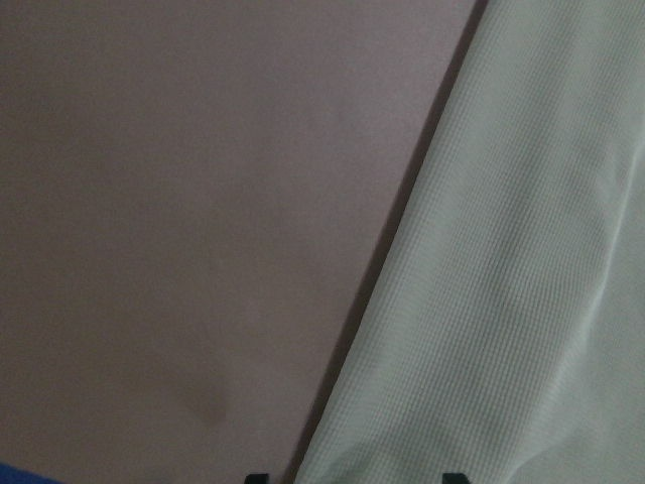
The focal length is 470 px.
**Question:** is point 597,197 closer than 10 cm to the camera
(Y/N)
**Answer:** N

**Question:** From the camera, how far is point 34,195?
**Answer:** 14.7 cm

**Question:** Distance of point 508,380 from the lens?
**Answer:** 20.0 cm

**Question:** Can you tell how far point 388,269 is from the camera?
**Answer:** 19.3 cm

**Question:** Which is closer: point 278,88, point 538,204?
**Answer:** point 278,88

